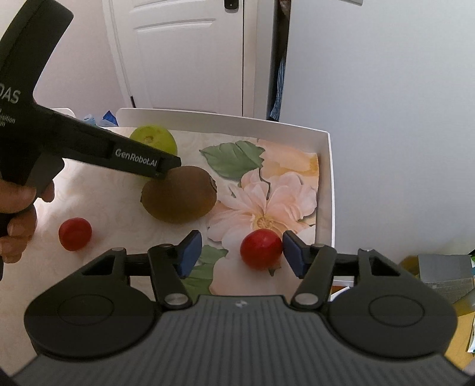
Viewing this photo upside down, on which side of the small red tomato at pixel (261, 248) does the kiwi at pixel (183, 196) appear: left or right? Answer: right
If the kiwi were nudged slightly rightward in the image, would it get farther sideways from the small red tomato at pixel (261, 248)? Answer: no
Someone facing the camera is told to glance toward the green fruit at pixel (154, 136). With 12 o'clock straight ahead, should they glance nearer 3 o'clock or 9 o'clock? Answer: 3 o'clock
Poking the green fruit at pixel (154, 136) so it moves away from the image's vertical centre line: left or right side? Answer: right
